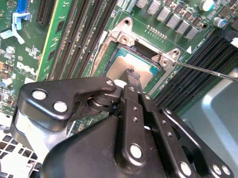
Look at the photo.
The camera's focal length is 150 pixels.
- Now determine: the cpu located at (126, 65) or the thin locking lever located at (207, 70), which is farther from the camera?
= cpu
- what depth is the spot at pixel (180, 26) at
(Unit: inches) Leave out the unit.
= 4.9
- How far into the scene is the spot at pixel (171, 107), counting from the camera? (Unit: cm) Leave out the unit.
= 18.2
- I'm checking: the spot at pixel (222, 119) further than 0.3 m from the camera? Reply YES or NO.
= NO.
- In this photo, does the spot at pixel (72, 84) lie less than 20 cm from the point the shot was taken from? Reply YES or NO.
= YES.
